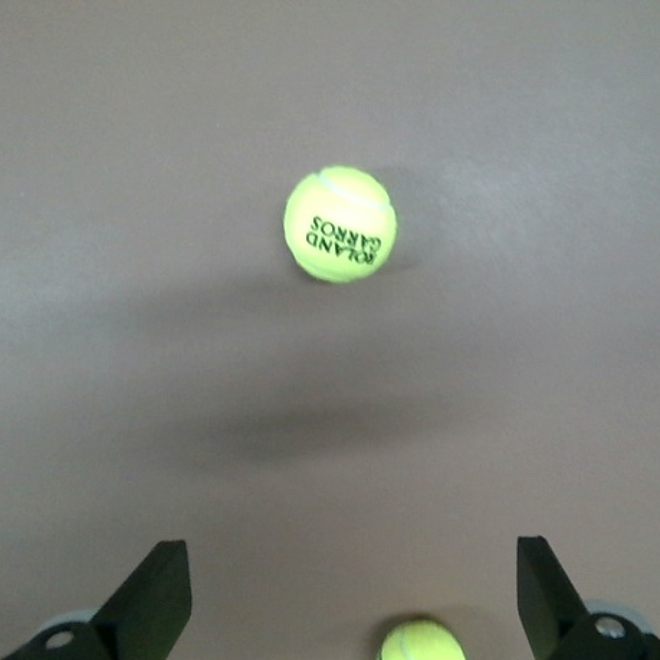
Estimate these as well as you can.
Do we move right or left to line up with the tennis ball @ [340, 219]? Hmm, left.
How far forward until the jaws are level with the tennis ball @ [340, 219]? Looks like 17.4 cm.
